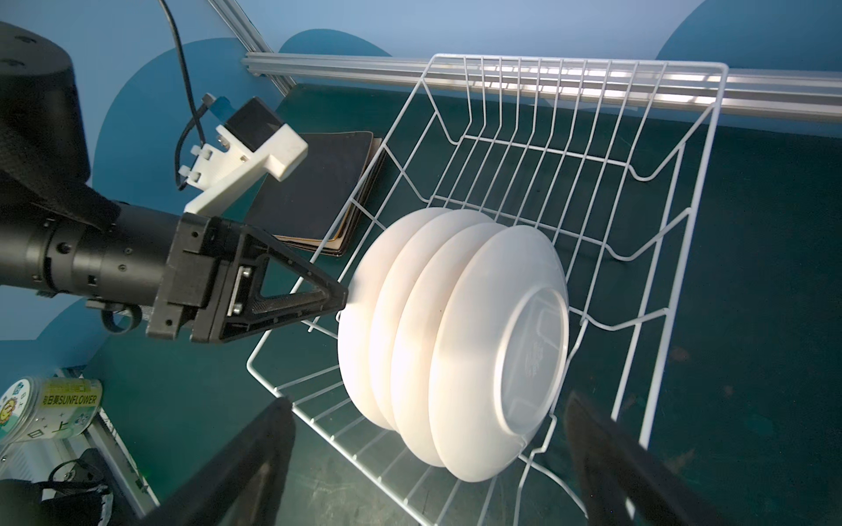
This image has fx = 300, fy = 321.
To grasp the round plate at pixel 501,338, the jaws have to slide right.
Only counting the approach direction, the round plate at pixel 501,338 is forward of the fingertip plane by 0.090 m.
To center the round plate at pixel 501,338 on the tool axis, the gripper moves 0.056 m to the right and 0.061 m down.
